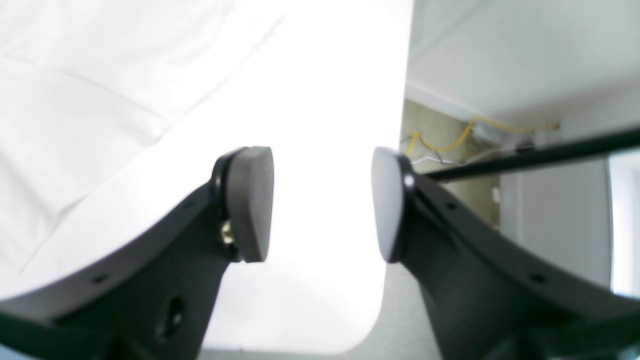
Could you check if the point at <301, 185> is closer to the camera than 390 mm?
Answer:
yes
Could you check if the point at <472, 307> is closer to the camera than 90 mm?
Answer:
yes
Could you check if the point at <112, 22> is closer to the camera than 300 mm?
Answer:
yes
